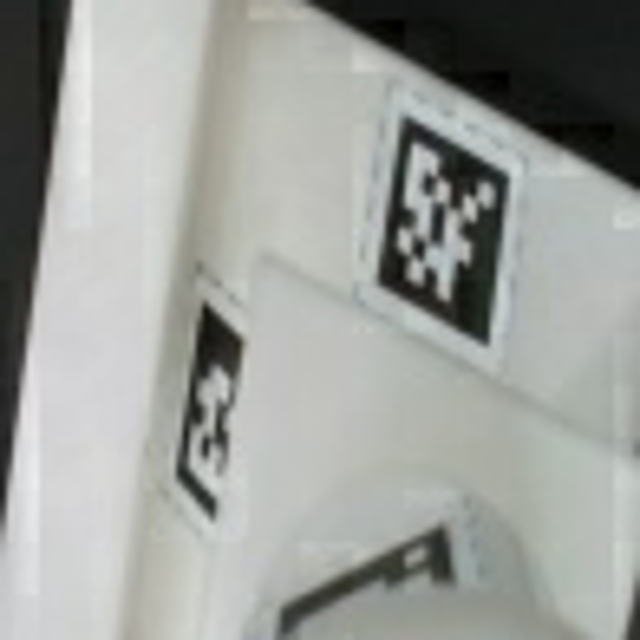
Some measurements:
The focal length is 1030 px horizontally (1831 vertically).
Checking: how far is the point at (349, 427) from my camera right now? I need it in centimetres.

~13.4 centimetres

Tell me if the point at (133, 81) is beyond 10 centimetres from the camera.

Yep

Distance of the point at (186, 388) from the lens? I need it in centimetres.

~18.7 centimetres

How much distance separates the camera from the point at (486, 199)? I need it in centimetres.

~17.9 centimetres

